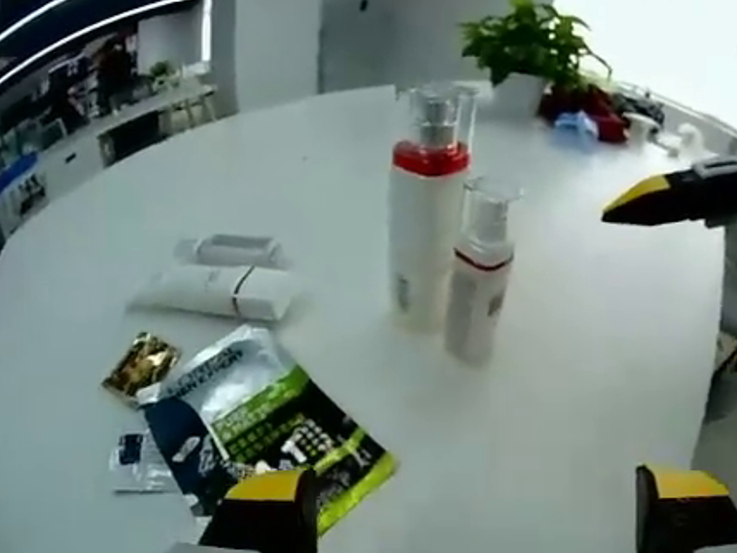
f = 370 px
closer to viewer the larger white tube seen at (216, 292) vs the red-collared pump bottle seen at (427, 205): the red-collared pump bottle
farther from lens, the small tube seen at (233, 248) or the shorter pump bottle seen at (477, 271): the small tube
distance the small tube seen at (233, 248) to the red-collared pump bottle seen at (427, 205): 7.7 inches
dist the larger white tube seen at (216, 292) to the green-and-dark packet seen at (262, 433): 4.9 inches
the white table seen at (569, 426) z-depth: 7.4 inches
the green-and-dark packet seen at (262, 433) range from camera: 7.9 inches
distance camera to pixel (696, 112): 50.7 inches
